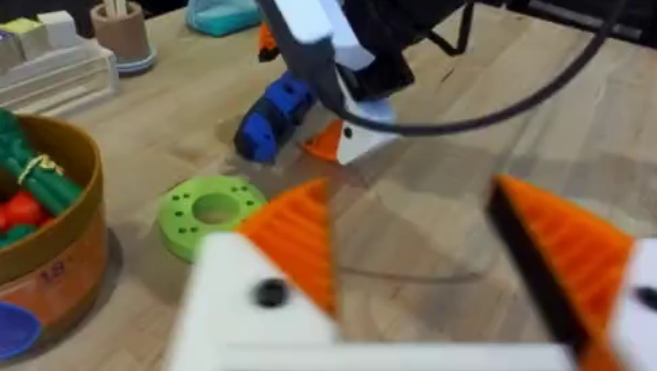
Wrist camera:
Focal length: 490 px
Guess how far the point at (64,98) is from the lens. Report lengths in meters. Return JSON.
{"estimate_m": 0.493}
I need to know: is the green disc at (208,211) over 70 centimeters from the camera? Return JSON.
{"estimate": false}
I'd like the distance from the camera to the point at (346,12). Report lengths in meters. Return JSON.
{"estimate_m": 0.379}
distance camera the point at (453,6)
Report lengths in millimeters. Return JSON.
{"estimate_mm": 361}
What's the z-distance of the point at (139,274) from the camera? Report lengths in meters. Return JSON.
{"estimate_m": 0.351}
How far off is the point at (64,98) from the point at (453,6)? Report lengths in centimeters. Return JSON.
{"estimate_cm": 39.2}
